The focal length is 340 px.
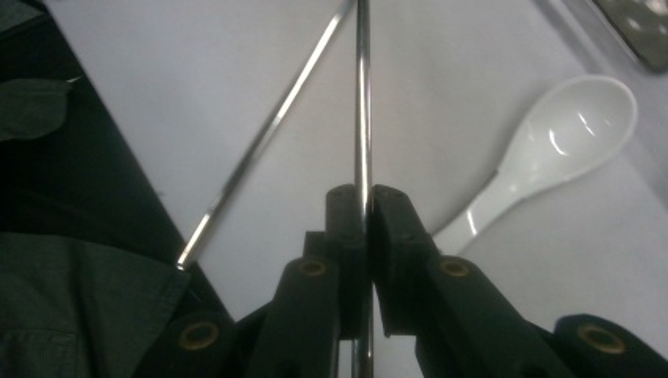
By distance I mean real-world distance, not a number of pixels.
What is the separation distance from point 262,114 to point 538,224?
15.5 cm

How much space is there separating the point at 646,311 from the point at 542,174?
8.9cm

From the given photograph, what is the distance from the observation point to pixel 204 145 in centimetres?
18.2

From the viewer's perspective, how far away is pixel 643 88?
0.590ft

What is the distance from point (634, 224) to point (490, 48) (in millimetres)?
118

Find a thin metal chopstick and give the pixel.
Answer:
(361, 95)

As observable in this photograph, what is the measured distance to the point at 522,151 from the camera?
168 millimetres

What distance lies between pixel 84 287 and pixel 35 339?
0.037 meters

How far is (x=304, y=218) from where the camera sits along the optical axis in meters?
0.178

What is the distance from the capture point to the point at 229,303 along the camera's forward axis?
0.176m

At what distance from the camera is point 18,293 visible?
21.5 cm

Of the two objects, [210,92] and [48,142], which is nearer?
[210,92]

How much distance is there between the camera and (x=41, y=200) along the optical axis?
9.20 inches

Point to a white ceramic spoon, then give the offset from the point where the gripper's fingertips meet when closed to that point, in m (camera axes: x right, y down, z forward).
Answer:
(567, 134), offset (0.105, -0.033, 0.053)

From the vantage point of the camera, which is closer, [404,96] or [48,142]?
[404,96]

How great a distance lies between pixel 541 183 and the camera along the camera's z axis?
0.166 m

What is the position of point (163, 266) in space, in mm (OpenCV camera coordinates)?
(-120, 55, 241)

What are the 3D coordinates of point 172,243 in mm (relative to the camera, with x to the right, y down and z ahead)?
(-114, 38, 242)
